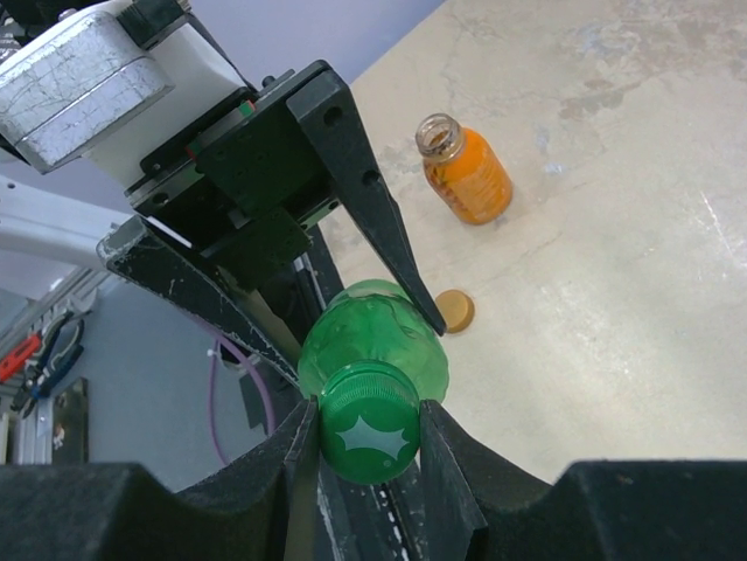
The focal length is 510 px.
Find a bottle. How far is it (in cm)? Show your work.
Location: (467, 178)
Opposite edges: (433, 188), (489, 146)
Size in pixels = sqrt((489 - 433)^2 + (188 - 146)^2) = 70 px
Physical size: about 6.0 cm
Distance from the camera = focal length * physical size / size in pixels = 510 * 6.0 / 70 = 43.7 cm
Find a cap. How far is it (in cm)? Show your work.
Location: (368, 400)
Opposite edges: (367, 361), (372, 483)
Size in pixels = sqrt((372 - 367)^2 + (483 - 361)^2) = 122 px
Physical size: about 3.3 cm
Distance from the camera = focal length * physical size / size in pixels = 510 * 3.3 / 122 = 13.8 cm
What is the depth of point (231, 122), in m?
0.183
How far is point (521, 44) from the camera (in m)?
0.565
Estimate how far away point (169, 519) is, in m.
0.038
